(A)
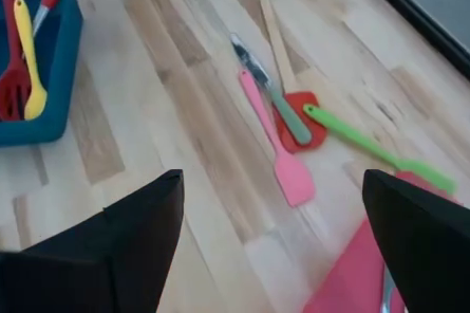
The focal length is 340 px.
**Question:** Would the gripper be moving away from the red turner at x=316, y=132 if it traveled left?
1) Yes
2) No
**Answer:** 1)

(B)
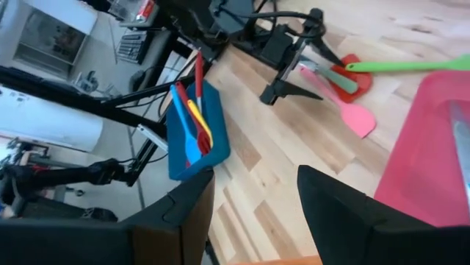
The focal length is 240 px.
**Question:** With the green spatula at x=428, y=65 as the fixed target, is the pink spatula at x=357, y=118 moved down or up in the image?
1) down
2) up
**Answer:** 2)

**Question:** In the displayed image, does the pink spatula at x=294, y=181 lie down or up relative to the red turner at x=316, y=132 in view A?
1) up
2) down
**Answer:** 2)

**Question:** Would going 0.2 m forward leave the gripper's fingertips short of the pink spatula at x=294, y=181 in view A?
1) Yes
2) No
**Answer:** 1)

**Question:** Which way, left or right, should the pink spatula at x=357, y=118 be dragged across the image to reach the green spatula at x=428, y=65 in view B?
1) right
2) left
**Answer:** 1)

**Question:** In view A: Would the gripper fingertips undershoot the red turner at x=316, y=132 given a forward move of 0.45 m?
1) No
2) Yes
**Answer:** 1)

